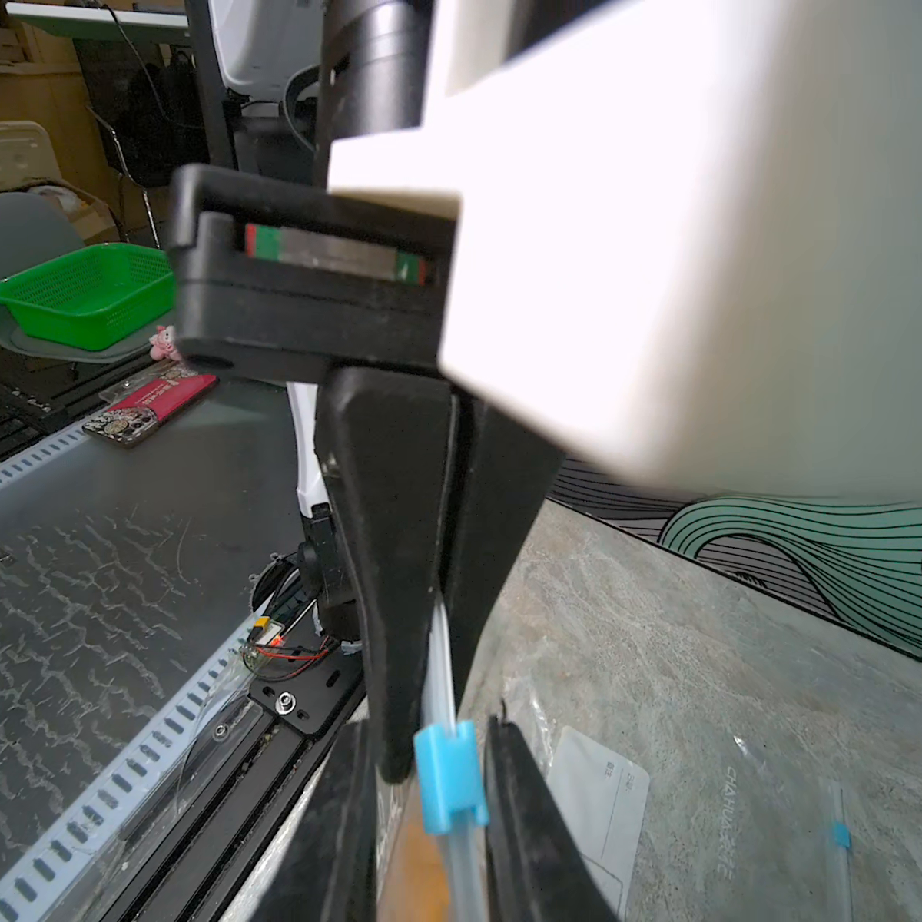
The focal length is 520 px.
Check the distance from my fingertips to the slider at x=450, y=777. 0.7 cm.
